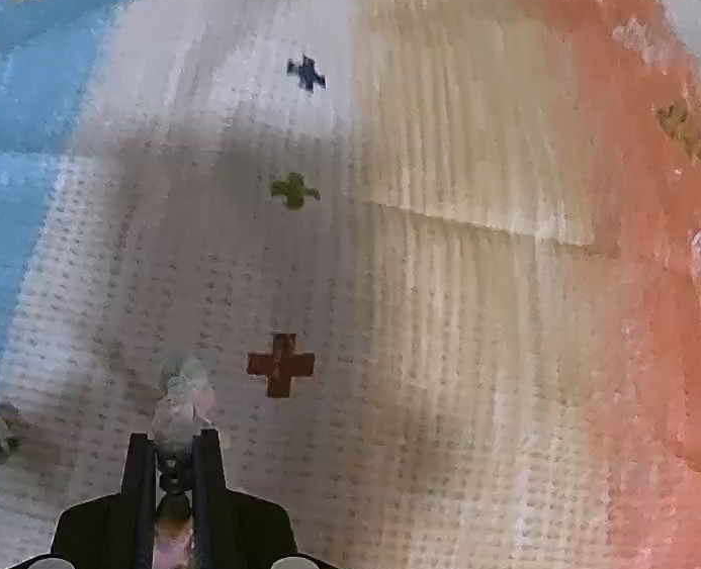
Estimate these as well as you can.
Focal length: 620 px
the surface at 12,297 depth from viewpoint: 16.9 cm
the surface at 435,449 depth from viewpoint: 17.5 cm
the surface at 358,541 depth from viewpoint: 15.8 cm
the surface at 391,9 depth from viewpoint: 25.6 cm
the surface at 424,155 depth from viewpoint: 22.0 cm
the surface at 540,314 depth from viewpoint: 20.1 cm
